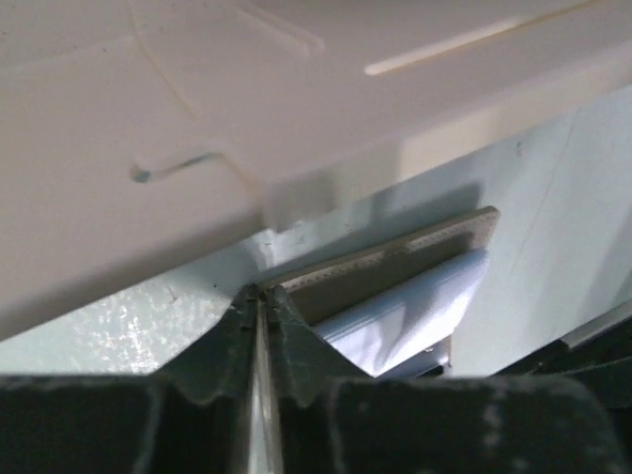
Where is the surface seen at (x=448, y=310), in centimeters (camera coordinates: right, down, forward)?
(5.4, 3.1, 19.9)

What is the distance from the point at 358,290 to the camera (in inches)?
6.74

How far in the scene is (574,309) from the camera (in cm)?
33.4

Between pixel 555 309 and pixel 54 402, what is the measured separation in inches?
13.18

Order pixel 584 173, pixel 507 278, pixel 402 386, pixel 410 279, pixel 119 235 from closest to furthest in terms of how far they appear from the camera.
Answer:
1. pixel 402 386
2. pixel 119 235
3. pixel 410 279
4. pixel 584 173
5. pixel 507 278

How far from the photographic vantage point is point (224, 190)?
60 millimetres

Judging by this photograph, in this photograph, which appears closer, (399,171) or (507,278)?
(399,171)

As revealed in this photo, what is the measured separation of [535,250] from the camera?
0.810ft

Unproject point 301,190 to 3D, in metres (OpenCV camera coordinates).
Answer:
(-0.002, -0.006, 0.059)

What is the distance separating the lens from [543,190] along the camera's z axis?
21.5 cm

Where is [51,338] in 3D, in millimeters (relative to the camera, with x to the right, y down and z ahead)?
(-72, 28, 118)

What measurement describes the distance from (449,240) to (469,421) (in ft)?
0.516

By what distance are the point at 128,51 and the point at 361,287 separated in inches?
4.48

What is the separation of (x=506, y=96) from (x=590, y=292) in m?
0.309

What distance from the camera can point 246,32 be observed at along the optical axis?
0.089m

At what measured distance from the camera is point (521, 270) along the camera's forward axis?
0.251 meters

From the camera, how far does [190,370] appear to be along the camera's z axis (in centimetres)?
7.7

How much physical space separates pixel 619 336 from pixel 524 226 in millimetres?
247

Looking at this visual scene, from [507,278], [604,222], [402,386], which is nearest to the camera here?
[402,386]

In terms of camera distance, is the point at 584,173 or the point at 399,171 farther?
the point at 584,173

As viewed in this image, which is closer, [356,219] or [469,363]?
[356,219]

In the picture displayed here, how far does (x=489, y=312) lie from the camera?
0.859 feet

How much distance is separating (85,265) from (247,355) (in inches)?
1.85
